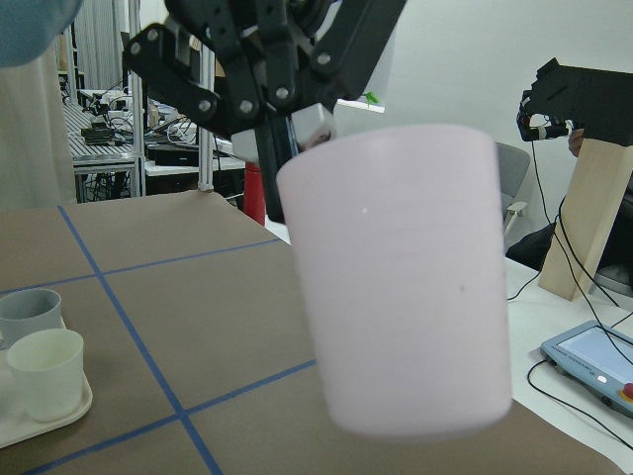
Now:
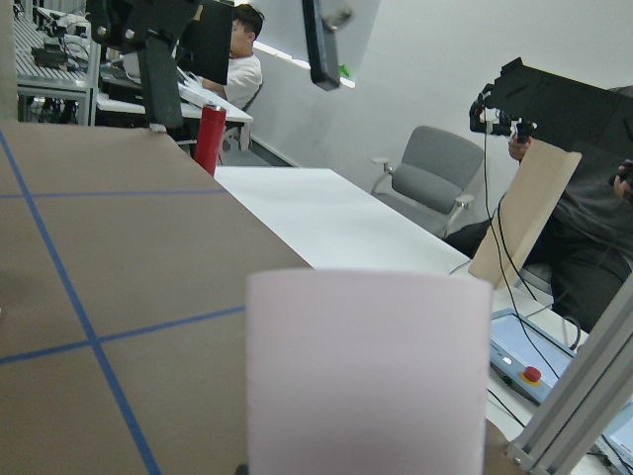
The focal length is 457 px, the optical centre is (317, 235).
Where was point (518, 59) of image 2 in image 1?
[553, 60]
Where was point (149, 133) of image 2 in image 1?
[199, 193]
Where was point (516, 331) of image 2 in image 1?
[604, 344]
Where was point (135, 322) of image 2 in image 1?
[216, 389]
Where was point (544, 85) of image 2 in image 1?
[587, 83]
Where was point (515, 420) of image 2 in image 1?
[625, 444]
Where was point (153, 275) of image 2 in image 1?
[226, 337]
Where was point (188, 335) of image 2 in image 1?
[269, 396]
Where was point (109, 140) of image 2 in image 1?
[163, 206]
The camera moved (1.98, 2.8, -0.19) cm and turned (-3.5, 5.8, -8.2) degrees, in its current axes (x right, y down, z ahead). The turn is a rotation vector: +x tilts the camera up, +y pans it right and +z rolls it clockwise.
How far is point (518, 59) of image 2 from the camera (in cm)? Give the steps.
In image 1: (553, 60)
Lens distortion: small
With the camera's turn undone = (553, 60) rotated by (3.5, -5.8, 8.2) degrees = (525, 68)
Shift in y = 68 - 59 = 9 px, too small to triangulate
Estimated depth ≈ 115.0 cm
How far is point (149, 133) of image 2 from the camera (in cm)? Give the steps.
In image 1: (199, 193)
Lens distortion: small
With the camera's turn undone = (199, 193) rotated by (3.5, -5.8, 8.2) degrees = (157, 142)
Shift in y = 142 - 133 = 9 px, too small to triangulate
Estimated depth ≈ 127.8 cm
